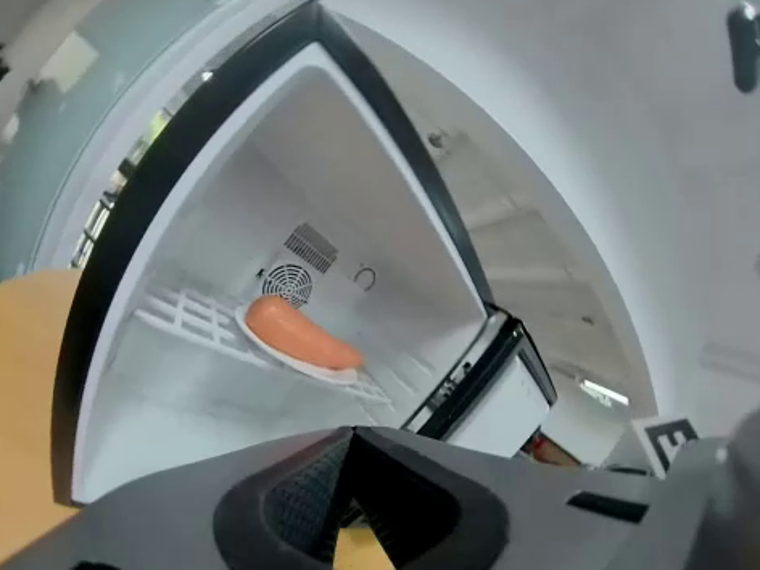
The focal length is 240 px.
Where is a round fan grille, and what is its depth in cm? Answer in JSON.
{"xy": [290, 282], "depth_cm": 36.5}
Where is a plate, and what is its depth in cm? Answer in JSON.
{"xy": [334, 375], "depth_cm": 28.1}
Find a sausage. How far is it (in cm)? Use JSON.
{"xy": [276, 322], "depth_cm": 22.8}
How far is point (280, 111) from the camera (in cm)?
15.0
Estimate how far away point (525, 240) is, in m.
2.987
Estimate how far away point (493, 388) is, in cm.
32.4
